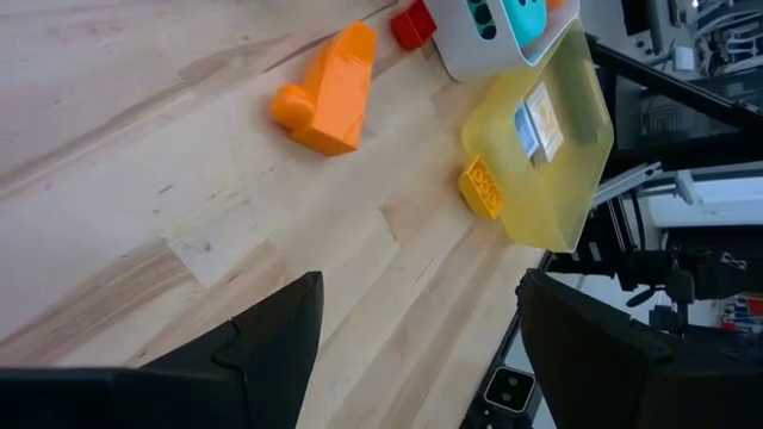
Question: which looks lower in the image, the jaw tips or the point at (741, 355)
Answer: The point at (741, 355).

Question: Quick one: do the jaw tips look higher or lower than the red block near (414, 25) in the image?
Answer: Lower.

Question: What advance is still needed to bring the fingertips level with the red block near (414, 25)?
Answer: 27.5 centimetres.

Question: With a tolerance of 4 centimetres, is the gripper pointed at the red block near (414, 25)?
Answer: No.

